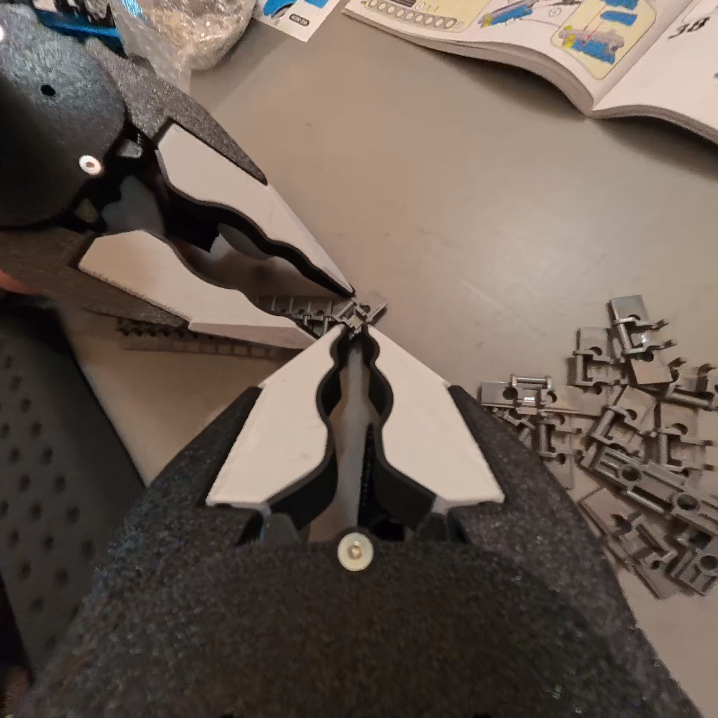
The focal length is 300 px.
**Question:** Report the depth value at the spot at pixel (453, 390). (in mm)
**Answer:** 93 mm

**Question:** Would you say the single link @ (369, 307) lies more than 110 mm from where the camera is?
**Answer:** yes

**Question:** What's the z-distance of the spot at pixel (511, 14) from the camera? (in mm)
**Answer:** 157 mm

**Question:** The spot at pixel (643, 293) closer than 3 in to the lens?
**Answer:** no

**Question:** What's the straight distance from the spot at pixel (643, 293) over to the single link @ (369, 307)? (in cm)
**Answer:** 12.2 cm

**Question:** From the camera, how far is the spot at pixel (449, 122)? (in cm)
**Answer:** 17.2 cm

